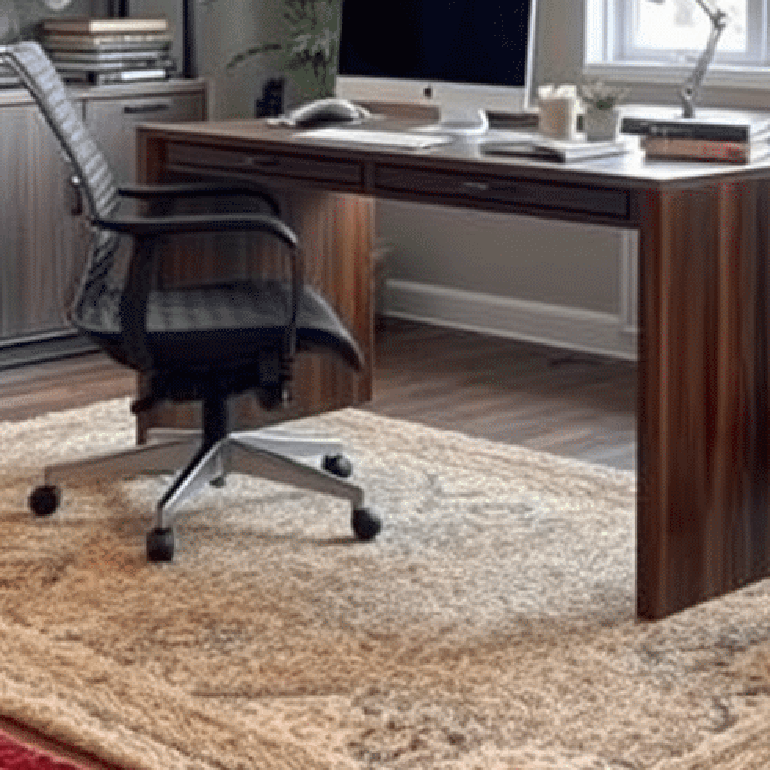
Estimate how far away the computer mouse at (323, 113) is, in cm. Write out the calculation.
Edge pixels: (280, 122), (368, 113)
Actual span: about 19.3 cm
Span in the image = sqrt((368 - 280)^2 + (122 - 113)^2) = 88 px
Focal length: about 1880 px
Distance = focal length * actual span / span in the image = 1880 * 19.3 / 88 = 412.3 cm
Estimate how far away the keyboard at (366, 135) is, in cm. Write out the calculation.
Edge pixels: (297, 135), (456, 139)
Actual span: about 32.2 cm
Span in the image = sqrt((456 - 297)^2 + (139 - 135)^2) = 159 px
Distance = focal length * actual span / span in the image = 1880 * 32.2 / 159 = 380.7 cm
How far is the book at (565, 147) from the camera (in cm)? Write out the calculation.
Edge pixels: (481, 142), (630, 149)
Actual span: about 28.2 cm
Span in the image = sqrt((630 - 481)^2 + (149 - 142)^2) = 149 px
Distance = focal length * actual span / span in the image = 1880 * 28.2 / 149 = 355.8 cm
